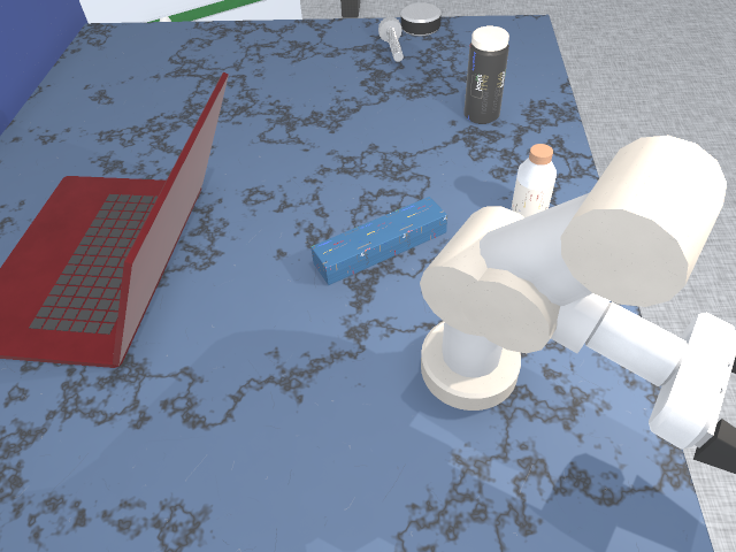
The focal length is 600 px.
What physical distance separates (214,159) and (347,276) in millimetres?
361

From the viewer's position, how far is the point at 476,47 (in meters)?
0.955

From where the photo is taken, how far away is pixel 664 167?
0.421m

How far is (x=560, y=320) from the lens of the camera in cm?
52.6

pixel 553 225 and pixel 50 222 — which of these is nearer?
pixel 553 225

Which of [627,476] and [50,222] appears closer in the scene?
[627,476]

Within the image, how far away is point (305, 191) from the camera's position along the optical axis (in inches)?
37.65

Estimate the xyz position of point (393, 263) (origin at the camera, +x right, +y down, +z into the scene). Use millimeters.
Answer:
(36, -17, 845)

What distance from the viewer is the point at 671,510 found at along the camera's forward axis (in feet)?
1.993

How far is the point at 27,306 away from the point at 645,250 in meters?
0.763

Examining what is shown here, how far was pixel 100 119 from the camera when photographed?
1.118 meters

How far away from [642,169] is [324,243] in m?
0.477

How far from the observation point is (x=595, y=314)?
0.516 m

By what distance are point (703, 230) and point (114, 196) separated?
83.4 centimetres

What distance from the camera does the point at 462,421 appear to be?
682mm

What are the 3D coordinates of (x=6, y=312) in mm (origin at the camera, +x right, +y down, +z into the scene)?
(-483, 48, 803)

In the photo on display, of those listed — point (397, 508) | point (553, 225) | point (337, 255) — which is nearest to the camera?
point (553, 225)

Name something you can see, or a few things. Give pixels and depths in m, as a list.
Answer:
- laptop (89, 254): 0.867 m
- can (420, 18): 1.246 m
- jar (485, 74): 0.975 m
- bottle (535, 182): 0.822 m
